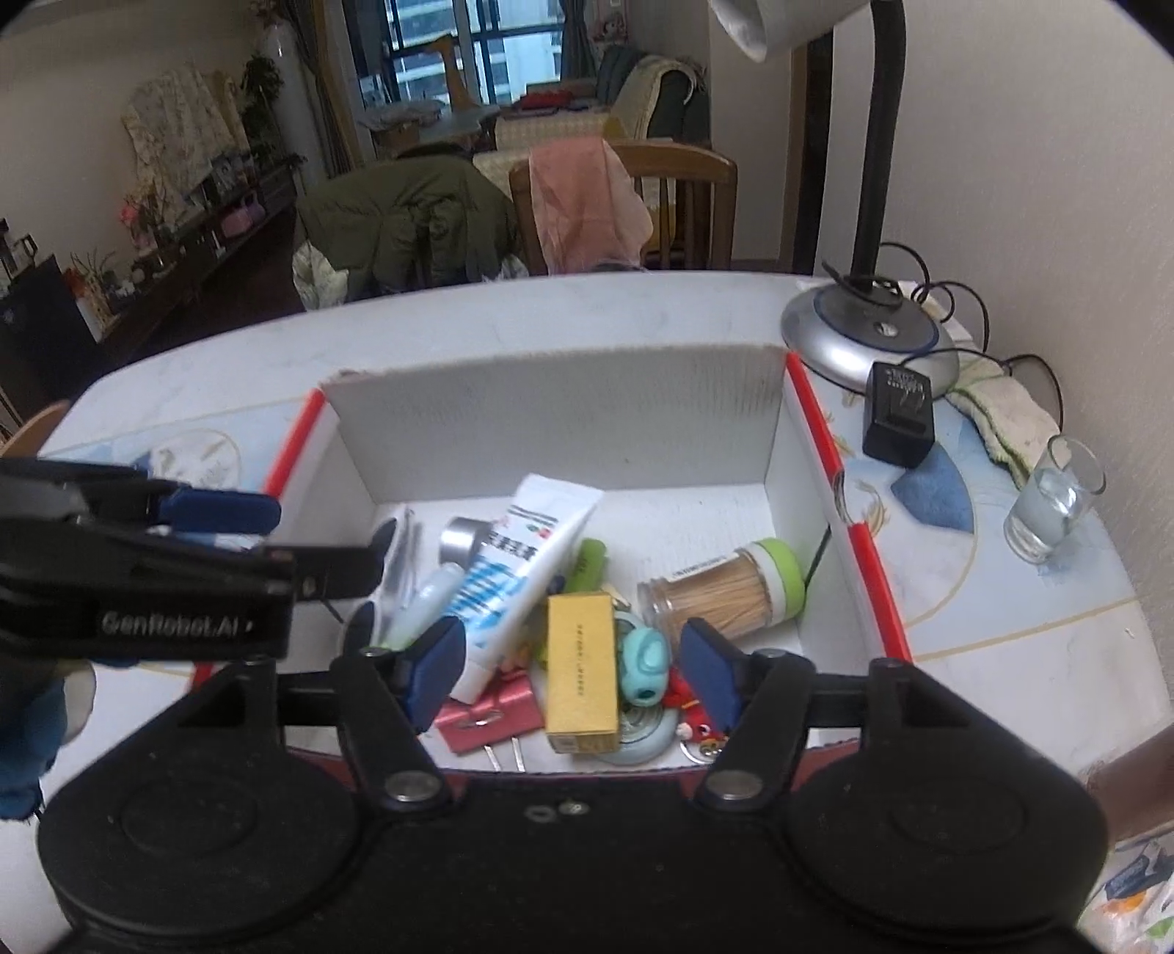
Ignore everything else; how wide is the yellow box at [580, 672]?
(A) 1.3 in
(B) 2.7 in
A
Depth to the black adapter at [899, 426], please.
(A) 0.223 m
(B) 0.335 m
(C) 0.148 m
B
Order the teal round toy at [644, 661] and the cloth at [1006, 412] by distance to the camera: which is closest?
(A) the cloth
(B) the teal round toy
B
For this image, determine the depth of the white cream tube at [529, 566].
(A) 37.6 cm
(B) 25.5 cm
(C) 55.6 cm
B
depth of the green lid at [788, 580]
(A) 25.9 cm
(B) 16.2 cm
A
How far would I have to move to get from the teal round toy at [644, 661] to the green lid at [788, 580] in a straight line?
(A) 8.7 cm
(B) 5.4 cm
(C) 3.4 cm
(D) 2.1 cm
A
